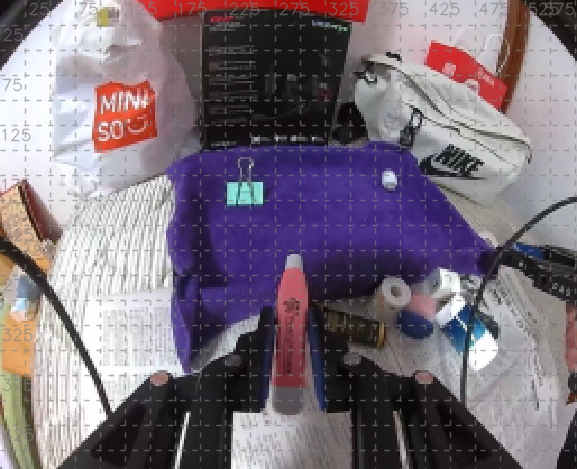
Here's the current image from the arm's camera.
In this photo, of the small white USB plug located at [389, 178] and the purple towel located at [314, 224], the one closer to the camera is the purple towel.
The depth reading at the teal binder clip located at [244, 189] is 10.4 inches.
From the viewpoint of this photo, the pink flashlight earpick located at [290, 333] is 4.2 inches away.
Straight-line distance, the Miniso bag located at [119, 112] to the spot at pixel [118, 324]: 8.8 inches.
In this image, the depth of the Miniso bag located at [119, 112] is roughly 7.6 inches.
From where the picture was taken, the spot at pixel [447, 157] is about 12.4 inches away.
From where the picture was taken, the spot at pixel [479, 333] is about 5.8 inches away.
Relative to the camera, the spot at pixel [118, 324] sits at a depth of 6.2 inches.
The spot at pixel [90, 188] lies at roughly 9.9 inches from the camera.
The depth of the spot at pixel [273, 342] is 3.7 inches.
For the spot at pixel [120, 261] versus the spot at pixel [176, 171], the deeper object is the spot at pixel [176, 171].
